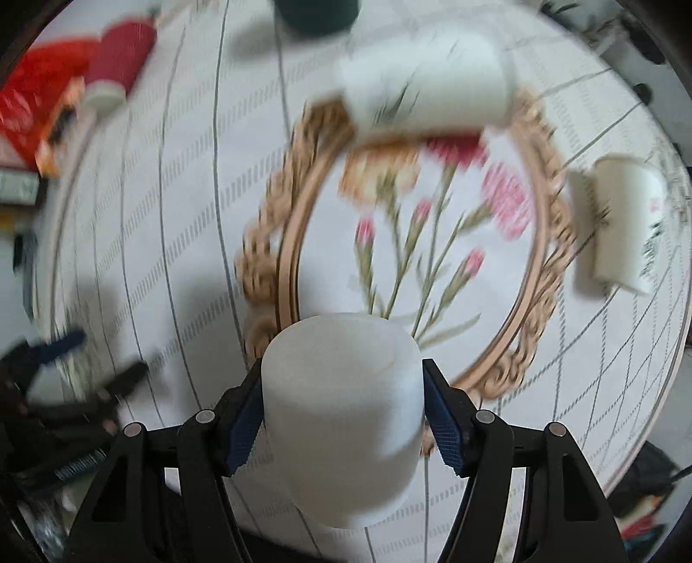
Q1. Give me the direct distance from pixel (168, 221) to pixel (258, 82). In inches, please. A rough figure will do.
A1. 5 inches

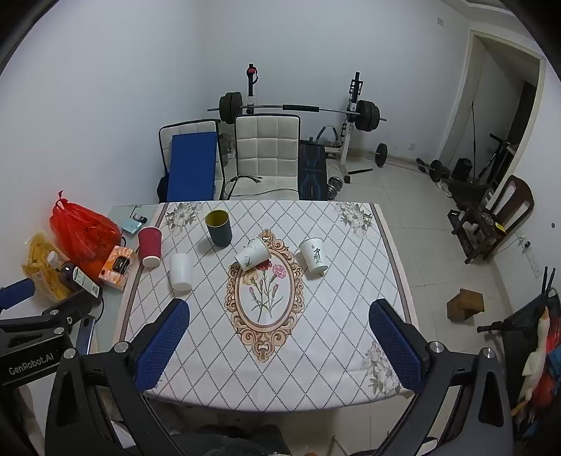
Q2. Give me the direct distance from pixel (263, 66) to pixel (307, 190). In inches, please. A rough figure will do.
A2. 58 inches

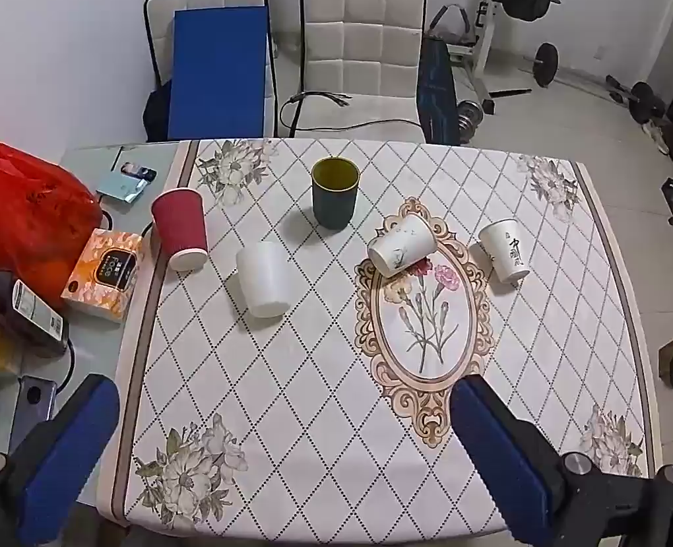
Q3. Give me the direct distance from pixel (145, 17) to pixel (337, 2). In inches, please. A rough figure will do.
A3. 25 inches

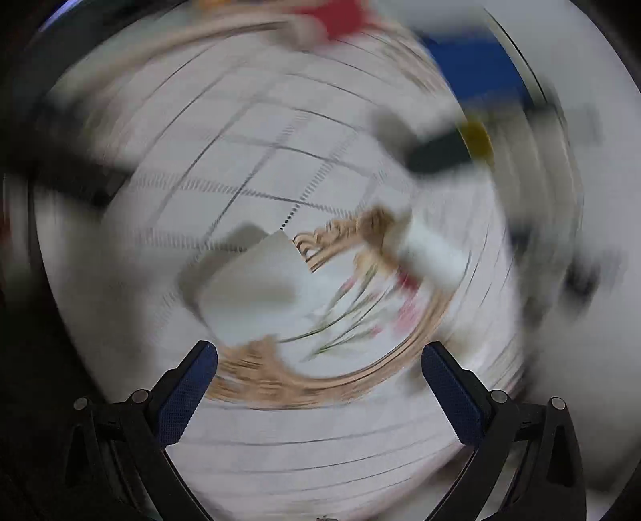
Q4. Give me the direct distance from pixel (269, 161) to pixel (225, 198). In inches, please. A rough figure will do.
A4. 2 inches

